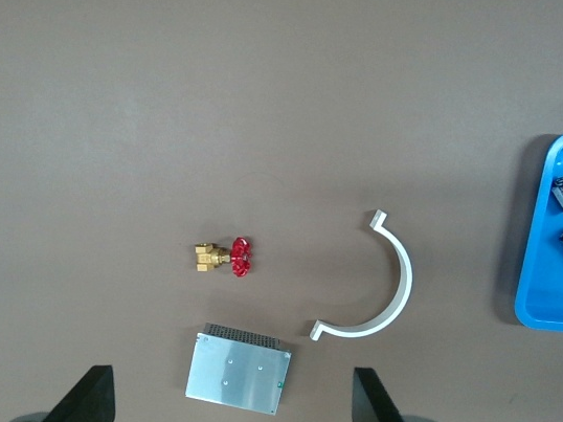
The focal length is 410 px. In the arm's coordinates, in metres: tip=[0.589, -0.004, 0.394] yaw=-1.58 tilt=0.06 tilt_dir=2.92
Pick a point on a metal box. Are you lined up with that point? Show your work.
Metal box: at (237, 371)
Going straight down, the gripper lands at: (255, 239)
Offset right in the image ≈ -0.026 m
Offset up in the image ≈ -0.178 m
Image right, in the arm's axes = (cos(yaw), sin(yaw)) = (cos(-1.58), sin(-1.58)) = (-0.009, -1.000)
Image up, in the arm's axes = (-sin(yaw), cos(yaw)) = (1.000, -0.009)
Move = offset right × image right + offset up × image up = -0.026 × (-0.009, -1.000) + (-0.178) × (1.000, -0.009) = (-0.178, 0.028) m
Goal = tip + move = (0.589, -0.004) + (-0.178, 0.028) = (0.411, 0.024) m
Length of the move = √((-0.178)² + 0.028²) = 0.180 m
Lined up (within 0.02 m)? 0.180 ≥ 0.02, so no
